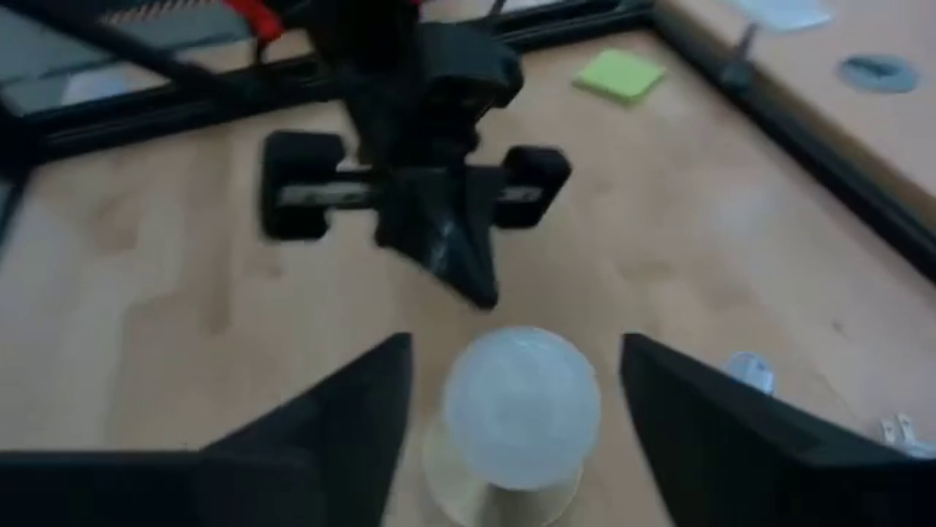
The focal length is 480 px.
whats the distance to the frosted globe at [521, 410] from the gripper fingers My estimate: 72 millimeters.
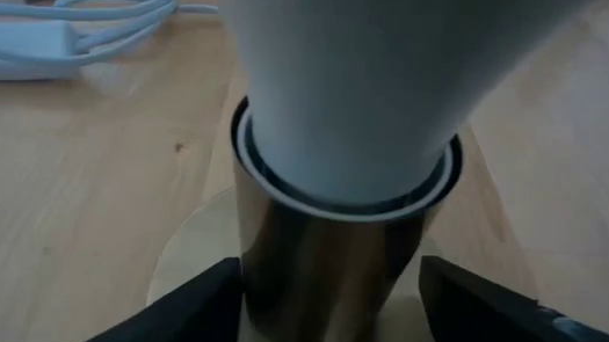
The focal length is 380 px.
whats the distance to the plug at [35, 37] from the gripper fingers My estimate: 177 millimeters.
